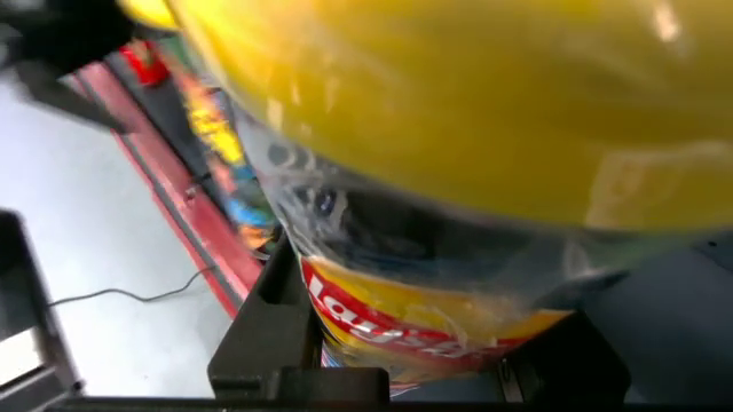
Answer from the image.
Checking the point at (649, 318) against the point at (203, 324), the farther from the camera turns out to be the point at (203, 324).
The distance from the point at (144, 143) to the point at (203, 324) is 914 millimetres.
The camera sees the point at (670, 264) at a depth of 319 millimetres.
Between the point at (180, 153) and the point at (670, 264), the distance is 458 millimetres.
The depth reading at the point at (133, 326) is 1179 millimetres.
